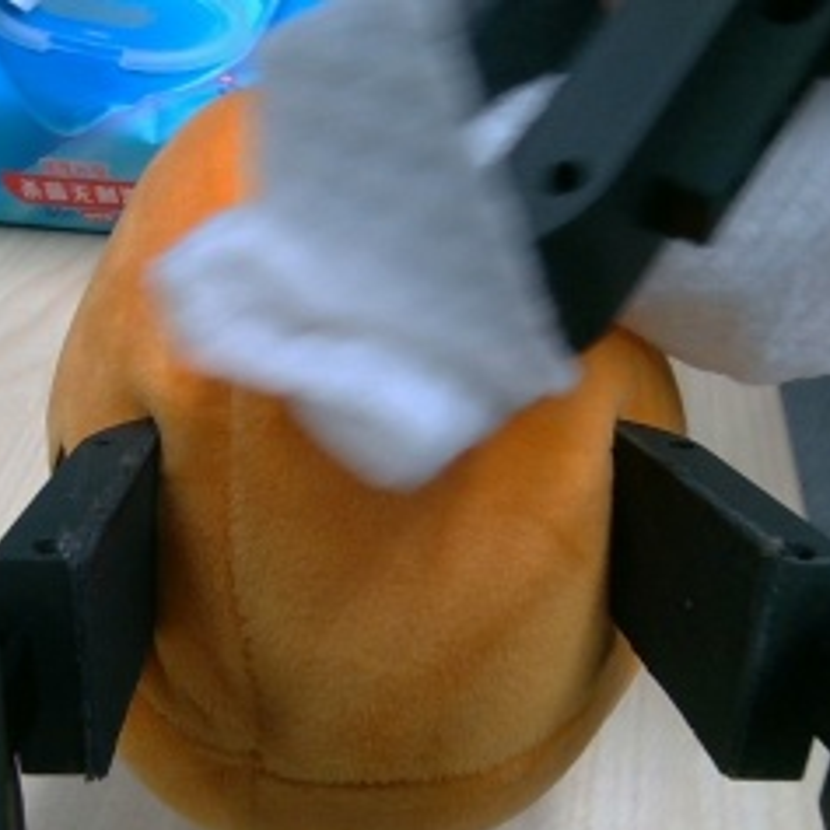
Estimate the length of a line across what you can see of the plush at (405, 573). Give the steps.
Real span ≈ 8.3 cm
Opposite edges: (63, 357), (611, 703)
Span in the image = √((611 - 63)² + (703 - 357)²) = 648 px
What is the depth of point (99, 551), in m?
0.07
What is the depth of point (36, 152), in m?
0.27
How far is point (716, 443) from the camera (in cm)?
22.4
